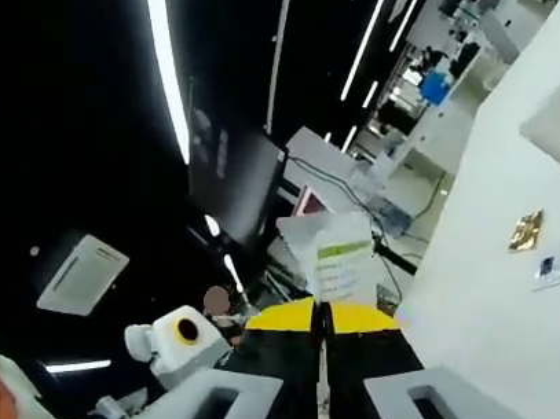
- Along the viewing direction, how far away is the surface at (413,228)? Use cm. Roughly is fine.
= 352
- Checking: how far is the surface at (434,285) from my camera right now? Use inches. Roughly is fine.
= 21
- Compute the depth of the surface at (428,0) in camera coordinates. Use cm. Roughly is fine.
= 370
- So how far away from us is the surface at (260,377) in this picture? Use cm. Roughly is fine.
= 7
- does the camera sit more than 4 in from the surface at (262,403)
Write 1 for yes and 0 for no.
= 0
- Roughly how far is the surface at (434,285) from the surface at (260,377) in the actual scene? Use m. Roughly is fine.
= 0.57
